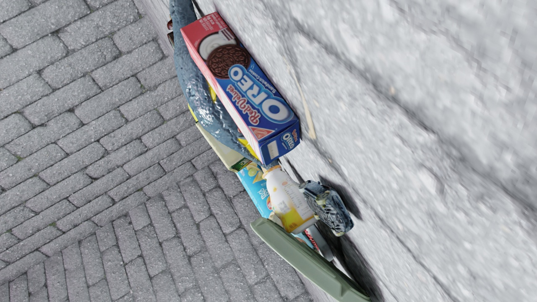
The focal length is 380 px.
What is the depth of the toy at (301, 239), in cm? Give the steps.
Edge pixels: (296, 234), (313, 249)
Physical span ≈ 5.6 cm
Span in the image = √((313 - 296)² + (249 - 234)²) = 23 px
Depth = focal length · physical span / span in the image = 380 · 5.6 / 23 = 92.5 cm
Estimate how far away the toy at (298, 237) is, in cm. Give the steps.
Edge pixels: (267, 218), (322, 253)
Physical span ≈ 13.0 cm
Span in the image = √((322 - 267)² + (253 - 218)²) = 65 px
Depth = focal length · physical span / span in the image = 380 · 13.0 / 65 = 76.0 cm
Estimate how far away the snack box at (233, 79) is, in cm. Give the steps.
Edge pixels: (201, 18), (286, 153)
Physical span ≈ 19.8 cm
Span in the image = √((286 - 201)² + (153 - 18)²) = 160 px
Depth = focal length · physical span / span in the image = 380 · 19.8 / 160 = 47.0 cm
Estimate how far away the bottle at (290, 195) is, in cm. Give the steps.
Edge pixels: (269, 168), (303, 230)
Physical span ≈ 11.2 cm
Span in the image = √((303 - 269)² + (230 - 168)²) = 71 px
Depth = focal length · physical span / span in the image = 380 · 11.2 / 71 = 59.9 cm
